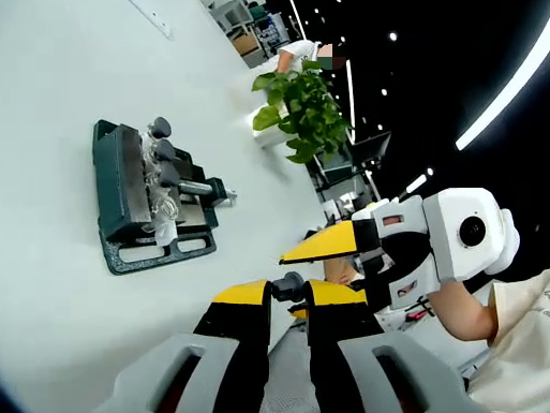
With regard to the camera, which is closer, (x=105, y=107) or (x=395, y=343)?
(x=395, y=343)

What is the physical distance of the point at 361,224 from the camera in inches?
5.54

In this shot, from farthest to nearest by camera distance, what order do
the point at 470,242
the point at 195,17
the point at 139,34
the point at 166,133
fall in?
the point at 195,17
the point at 139,34
the point at 166,133
the point at 470,242

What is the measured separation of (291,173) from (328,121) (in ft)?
1.440

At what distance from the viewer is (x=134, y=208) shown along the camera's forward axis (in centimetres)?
13.2

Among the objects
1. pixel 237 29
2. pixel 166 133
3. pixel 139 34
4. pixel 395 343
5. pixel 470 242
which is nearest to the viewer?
pixel 395 343

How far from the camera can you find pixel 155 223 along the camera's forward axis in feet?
0.508

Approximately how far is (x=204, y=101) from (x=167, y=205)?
0.333 metres

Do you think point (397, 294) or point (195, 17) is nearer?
point (397, 294)

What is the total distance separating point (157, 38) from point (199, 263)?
0.385m

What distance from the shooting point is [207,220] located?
0.254 m

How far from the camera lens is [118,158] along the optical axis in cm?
13.3

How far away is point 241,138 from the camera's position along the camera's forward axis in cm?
55.5

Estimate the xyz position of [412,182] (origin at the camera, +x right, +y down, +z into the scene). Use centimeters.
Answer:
(296.0, -45.5, 426.1)

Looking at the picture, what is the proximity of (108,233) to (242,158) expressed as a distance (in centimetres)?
40.6

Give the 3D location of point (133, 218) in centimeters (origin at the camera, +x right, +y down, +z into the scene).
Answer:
(-9.3, 1.0, 12.9)

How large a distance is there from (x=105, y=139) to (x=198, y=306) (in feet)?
0.580

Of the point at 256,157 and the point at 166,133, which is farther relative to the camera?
the point at 256,157

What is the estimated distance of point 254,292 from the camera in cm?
9.9

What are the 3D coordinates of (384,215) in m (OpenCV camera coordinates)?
(0.080, 0.008, 0.154)

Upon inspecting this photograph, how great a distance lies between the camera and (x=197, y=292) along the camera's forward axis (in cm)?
21.6

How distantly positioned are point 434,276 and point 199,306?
22.0 centimetres

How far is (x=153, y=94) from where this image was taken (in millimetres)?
250
